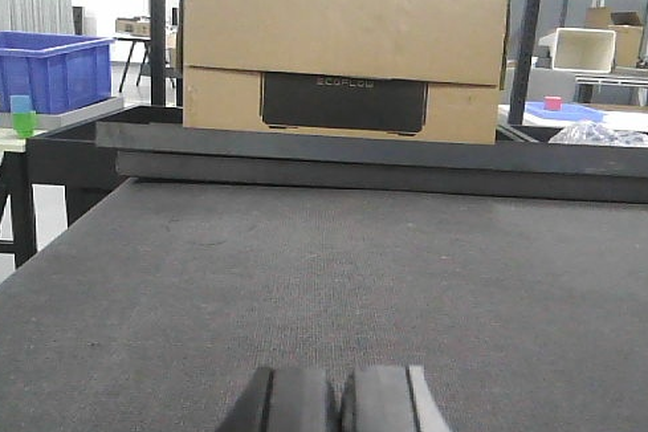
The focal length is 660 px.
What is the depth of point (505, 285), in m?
0.635
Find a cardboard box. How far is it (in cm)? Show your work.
Pixel: (298, 57)
Opposite edges: (181, 49), (501, 70)
Span in pixels = √((501 − 181)² + (70 − 49)²) = 321 px
True span ≈ 45.2 cm
Distance from the camera = focal length × true span / span in pixels = 660 × 45.2 / 321 = 92.9 cm
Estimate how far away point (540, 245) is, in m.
0.760
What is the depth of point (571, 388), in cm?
46.1
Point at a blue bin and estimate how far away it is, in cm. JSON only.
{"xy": [64, 70], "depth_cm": 148.2}
